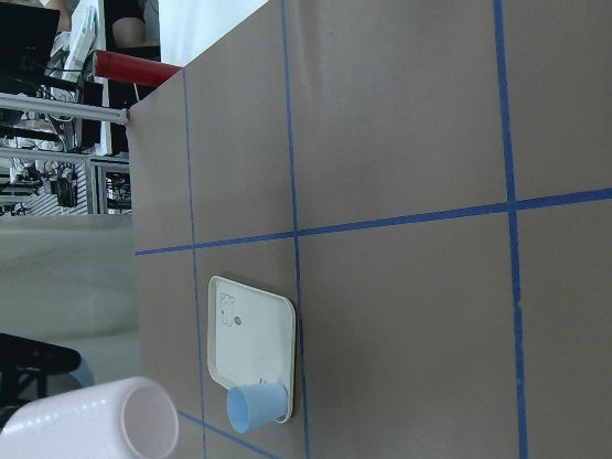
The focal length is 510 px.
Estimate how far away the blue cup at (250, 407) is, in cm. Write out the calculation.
Real span ≈ 10.2 cm
Edge pixels: (227, 411), (287, 403)
Span in pixels = √((287 - 227)² + (411 - 403)²) = 61 px
Depth = focal length × real span / span in pixels = 510 × 10.2 / 61 = 85.3 cm
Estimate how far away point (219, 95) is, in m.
1.020
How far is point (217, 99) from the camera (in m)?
1.030
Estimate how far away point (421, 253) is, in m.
0.637
